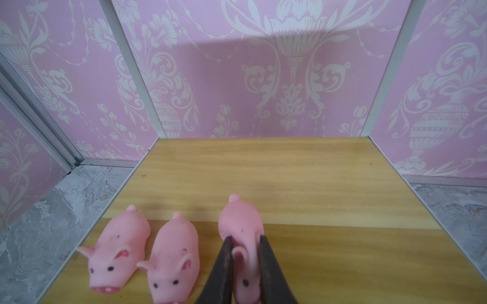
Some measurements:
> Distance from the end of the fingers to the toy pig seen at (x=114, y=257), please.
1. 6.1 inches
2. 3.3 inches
2
